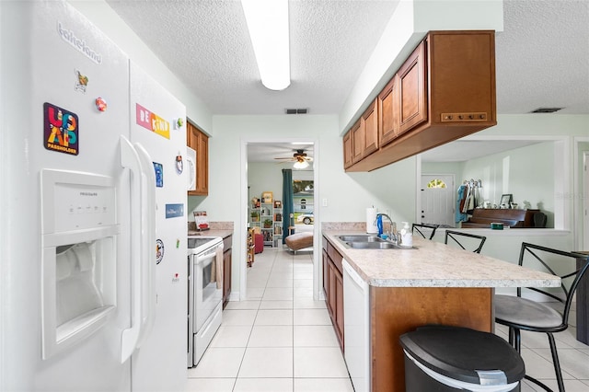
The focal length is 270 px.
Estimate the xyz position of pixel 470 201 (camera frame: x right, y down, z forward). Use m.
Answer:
(4.49, 0.15, 6.79)

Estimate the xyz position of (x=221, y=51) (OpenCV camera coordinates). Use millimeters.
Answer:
(-575, -1139, 2094)

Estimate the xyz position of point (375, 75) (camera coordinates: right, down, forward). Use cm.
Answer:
(61, -89, 198)

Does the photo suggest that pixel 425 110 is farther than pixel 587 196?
No

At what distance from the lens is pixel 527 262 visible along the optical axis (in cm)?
348

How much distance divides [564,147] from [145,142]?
4863mm

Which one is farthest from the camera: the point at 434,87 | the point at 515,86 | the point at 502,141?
the point at 502,141

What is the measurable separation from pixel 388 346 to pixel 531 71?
2717 millimetres

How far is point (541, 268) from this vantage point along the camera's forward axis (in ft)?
11.5

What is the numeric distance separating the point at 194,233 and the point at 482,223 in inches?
238

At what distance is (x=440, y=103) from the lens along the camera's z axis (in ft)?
4.51

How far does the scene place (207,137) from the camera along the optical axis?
3547 millimetres

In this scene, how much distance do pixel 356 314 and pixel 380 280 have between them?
0.44m

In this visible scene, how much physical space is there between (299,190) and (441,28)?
23.0ft

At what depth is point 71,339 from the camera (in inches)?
27.7

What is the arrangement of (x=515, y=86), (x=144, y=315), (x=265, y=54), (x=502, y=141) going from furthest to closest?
(x=502, y=141) → (x=515, y=86) → (x=265, y=54) → (x=144, y=315)

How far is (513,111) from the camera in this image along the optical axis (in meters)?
3.46

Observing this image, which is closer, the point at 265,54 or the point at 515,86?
the point at 265,54

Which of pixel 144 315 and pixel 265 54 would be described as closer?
pixel 144 315

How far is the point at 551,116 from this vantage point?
3.54 meters

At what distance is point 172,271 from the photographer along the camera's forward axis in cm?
135

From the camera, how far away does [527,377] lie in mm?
1704

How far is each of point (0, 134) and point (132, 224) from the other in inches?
16.0
